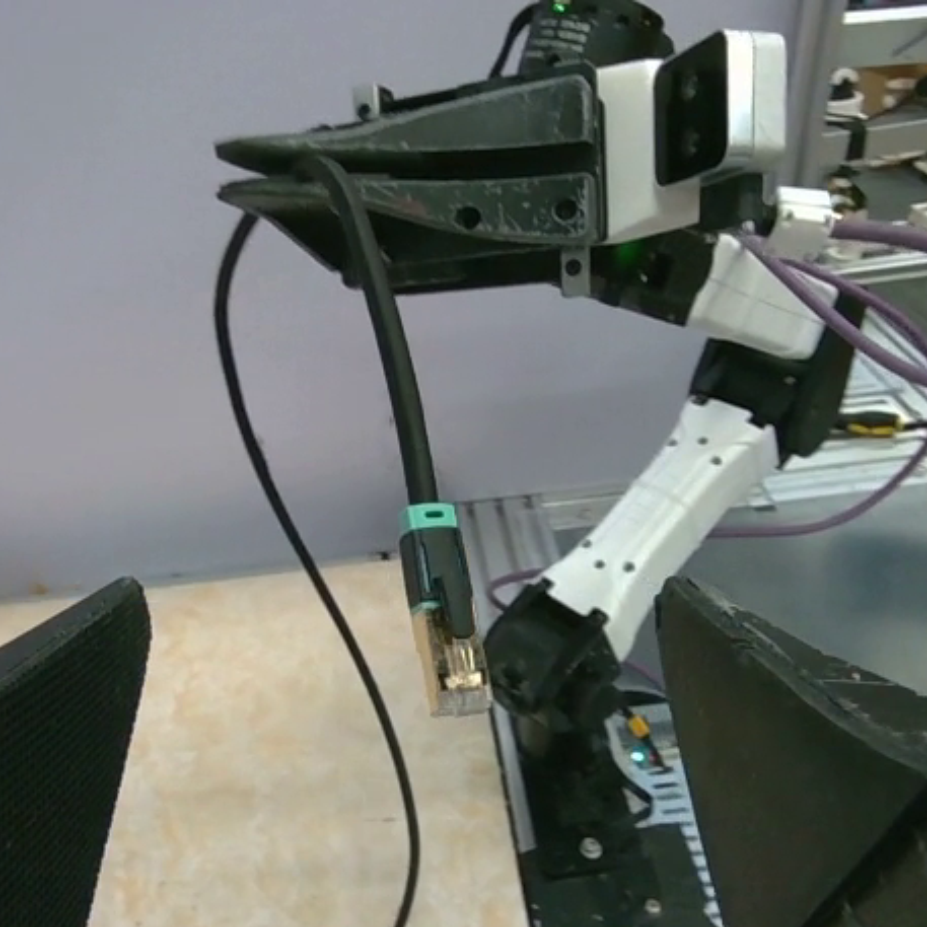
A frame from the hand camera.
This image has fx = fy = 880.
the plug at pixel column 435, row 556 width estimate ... 13 mm
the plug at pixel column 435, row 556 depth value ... 180 mm
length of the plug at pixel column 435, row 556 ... 44 mm
